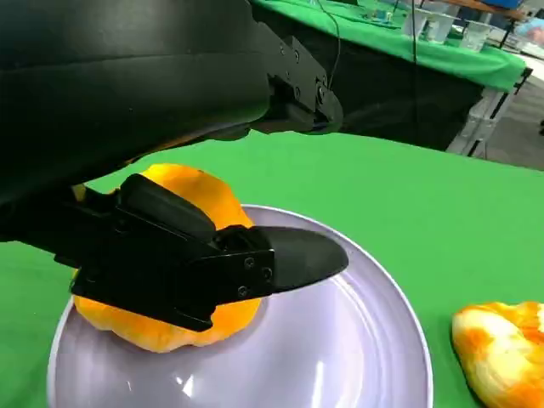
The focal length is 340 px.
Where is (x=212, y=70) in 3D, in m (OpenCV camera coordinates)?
(-0.014, -0.029, 0.072)

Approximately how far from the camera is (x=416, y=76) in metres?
0.812

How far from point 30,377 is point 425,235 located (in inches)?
12.12

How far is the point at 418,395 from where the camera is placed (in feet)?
0.555

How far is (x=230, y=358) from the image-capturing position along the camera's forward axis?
0.185 m

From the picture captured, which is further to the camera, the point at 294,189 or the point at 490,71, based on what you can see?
the point at 490,71

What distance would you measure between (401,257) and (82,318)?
23.4 cm

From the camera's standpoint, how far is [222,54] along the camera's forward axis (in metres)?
0.074

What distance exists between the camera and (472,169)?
0.456m

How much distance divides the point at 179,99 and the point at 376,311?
196 millimetres

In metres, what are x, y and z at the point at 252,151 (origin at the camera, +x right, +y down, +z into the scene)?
(-0.027, -0.062, 0.385)

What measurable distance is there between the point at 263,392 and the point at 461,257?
219mm

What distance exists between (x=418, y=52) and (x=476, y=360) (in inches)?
30.53

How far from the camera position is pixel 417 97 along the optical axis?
0.840m

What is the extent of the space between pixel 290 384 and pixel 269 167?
0.760ft

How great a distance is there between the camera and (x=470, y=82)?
32.03 inches

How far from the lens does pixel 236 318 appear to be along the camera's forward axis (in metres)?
0.177

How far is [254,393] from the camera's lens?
172 mm

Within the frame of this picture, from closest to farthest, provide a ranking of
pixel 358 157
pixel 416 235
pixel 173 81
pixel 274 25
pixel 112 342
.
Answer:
pixel 173 81 → pixel 112 342 → pixel 416 235 → pixel 358 157 → pixel 274 25

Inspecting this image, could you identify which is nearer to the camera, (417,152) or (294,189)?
(294,189)

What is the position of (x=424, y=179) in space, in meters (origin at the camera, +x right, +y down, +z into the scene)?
(0.179, -0.031, 0.404)

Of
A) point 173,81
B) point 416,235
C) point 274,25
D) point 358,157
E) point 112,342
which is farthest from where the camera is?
point 274,25

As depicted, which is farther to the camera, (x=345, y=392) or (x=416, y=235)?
(x=416, y=235)
